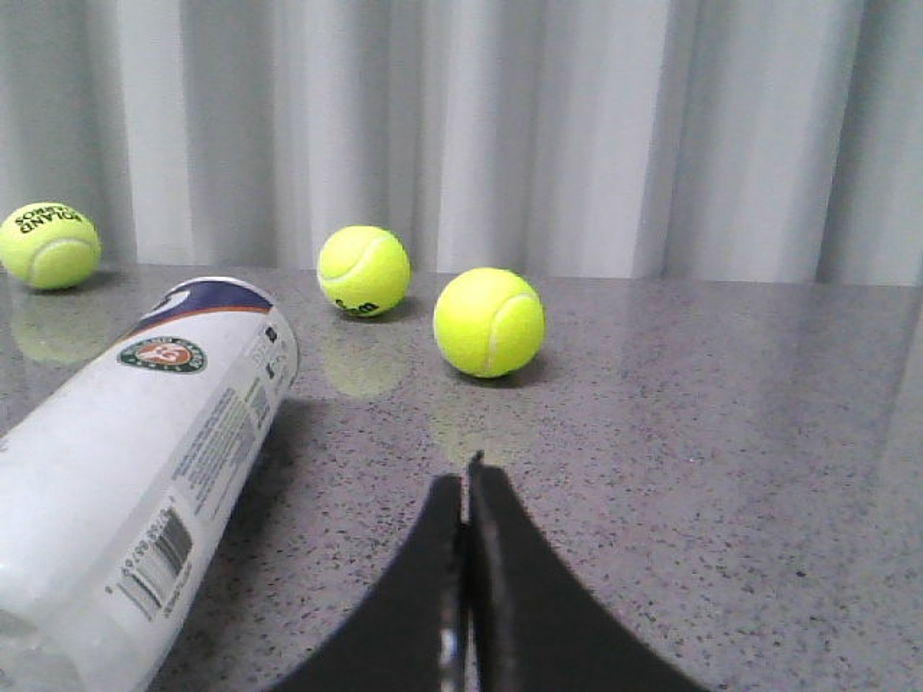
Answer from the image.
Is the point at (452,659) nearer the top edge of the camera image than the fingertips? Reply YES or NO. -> NO
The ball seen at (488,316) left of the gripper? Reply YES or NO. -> NO
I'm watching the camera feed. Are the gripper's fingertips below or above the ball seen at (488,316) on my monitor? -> below
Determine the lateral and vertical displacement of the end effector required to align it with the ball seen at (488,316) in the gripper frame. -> 1.3 cm right, 6.3 cm down
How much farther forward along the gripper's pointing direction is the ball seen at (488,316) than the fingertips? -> 28.2 cm
